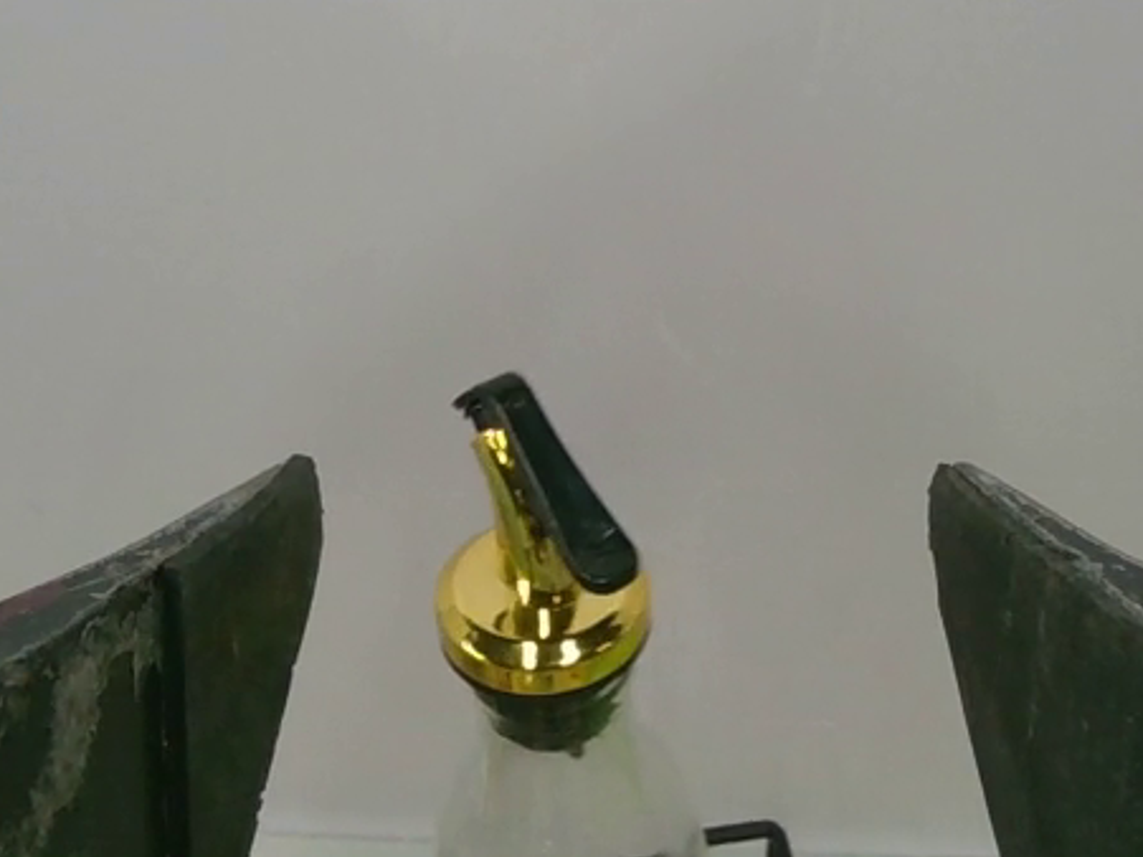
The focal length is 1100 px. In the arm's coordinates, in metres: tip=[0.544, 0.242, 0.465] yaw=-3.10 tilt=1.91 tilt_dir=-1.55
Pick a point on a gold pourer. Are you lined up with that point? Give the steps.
Gold pourer: at (543, 592)
Spot straight below the gripper: (627, 573)
Gap right in the image ≈ -0.014 m
Gap up in the image ≈ 0.012 m
Image right, in the arm's axes = (cos(yaw), sin(yaw)) = (cos(-3.10), sin(-3.10)) = (-0.999, -0.042)
Image up, in the arm's axes = (-sin(yaw), cos(yaw)) = (0.042, -0.999)
Move = gap right × image right + gap up × image up = -0.014 × (-0.999, -0.042) + 0.012 × (0.042, -0.999) = (0.014, -0.011) m
New position = tip + move = (0.544, 0.242) + (0.014, -0.011) = (0.558, 0.231) m
Length of the move = √(0.014² + (-0.011)²) = 0.018 m
Lined up (within 0.02 m)? 0.018 < 0.02, so yes
